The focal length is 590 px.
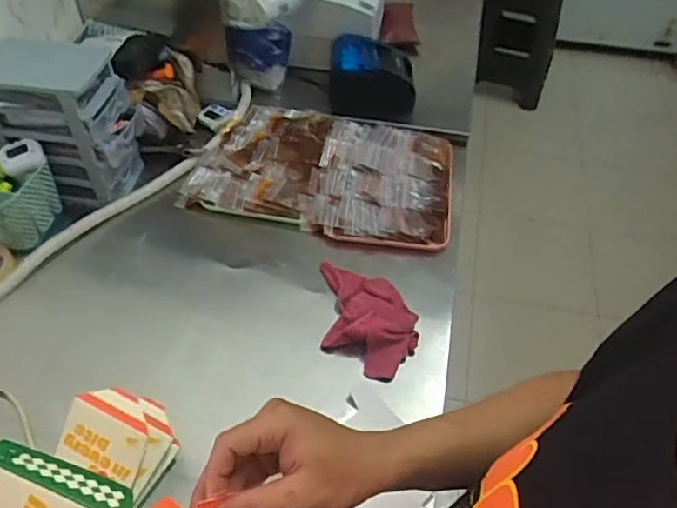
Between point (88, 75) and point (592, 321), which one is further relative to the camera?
point (592, 321)

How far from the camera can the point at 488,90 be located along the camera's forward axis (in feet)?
7.593

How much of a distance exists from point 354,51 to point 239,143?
0.965 feet

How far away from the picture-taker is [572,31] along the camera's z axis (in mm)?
2530

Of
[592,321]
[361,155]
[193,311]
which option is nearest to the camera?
[193,311]

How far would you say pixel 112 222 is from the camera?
1043mm

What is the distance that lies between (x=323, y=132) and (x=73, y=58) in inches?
18.33

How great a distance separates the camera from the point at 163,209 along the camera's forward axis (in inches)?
42.41

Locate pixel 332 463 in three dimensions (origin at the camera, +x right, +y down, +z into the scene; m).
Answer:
(-0.004, 0.137, 0.388)

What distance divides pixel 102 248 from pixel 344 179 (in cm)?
44.5

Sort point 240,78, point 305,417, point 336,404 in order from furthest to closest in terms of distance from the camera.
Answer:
point 240,78 → point 336,404 → point 305,417

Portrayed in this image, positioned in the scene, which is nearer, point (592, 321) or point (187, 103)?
point (187, 103)

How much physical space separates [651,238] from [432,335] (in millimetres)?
1465

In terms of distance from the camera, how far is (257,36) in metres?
1.160

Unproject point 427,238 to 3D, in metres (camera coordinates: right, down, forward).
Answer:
(0.150, -0.026, 0.993)

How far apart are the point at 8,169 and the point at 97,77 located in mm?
205

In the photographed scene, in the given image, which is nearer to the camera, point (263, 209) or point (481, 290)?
point (263, 209)

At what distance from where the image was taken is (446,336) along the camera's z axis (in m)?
0.876

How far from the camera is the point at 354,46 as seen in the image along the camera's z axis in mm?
1173

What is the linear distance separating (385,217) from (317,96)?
41.9cm

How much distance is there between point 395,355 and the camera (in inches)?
32.87

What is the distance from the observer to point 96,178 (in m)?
1.047

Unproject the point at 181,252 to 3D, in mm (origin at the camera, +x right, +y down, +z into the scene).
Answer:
(-265, -2, 999)
